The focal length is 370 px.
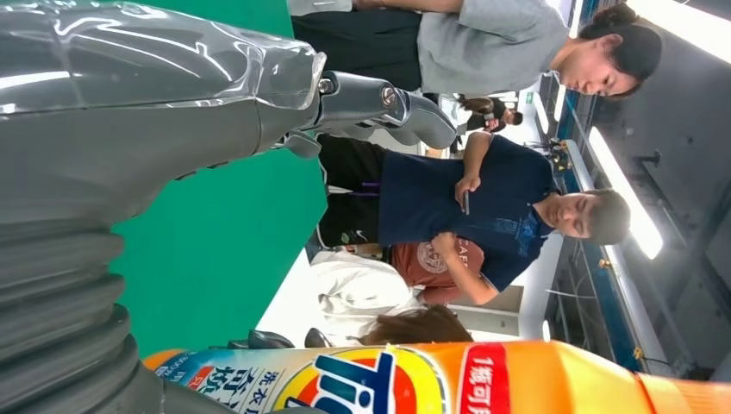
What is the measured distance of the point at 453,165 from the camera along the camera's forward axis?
141.4cm

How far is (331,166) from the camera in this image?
1.427 m

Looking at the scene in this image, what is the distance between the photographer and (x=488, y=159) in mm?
1369

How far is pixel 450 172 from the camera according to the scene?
4.579 feet

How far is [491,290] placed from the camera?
1417 millimetres
